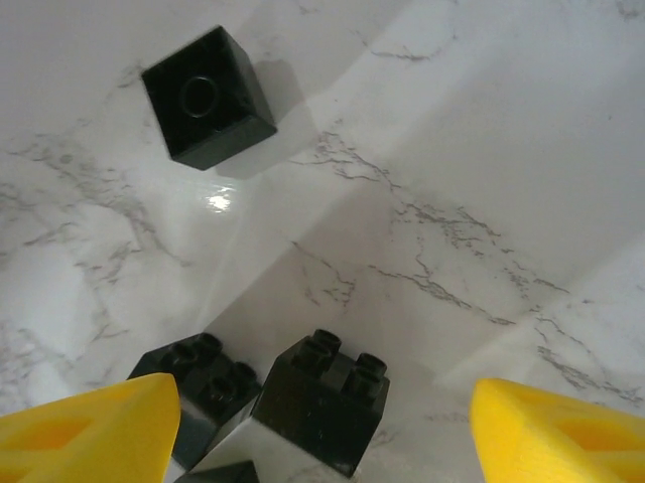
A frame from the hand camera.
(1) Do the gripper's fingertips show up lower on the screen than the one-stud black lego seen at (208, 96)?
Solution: Yes
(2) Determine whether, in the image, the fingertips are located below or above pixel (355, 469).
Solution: Above
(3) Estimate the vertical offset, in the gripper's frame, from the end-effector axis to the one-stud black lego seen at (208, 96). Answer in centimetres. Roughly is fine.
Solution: Up 6 centimetres
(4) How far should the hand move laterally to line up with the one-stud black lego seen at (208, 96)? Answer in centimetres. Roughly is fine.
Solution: Left 4 centimetres
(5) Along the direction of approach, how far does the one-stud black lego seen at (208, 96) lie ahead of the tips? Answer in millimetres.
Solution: About 60 millimetres
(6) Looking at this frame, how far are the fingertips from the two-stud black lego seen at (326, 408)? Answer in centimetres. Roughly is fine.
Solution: About 1 centimetre
